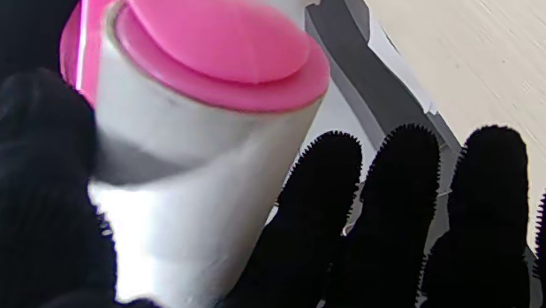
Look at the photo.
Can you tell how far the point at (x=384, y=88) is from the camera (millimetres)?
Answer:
Its depth is about 676mm.
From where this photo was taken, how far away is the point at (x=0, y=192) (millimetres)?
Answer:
Maybe 69mm.
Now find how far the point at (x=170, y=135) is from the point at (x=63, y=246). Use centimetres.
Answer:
The distance is about 2.7cm.
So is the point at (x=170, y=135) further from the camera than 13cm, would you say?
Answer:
No
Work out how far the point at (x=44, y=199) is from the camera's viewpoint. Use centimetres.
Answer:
Around 7.0cm.
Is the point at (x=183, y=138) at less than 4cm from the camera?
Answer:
No
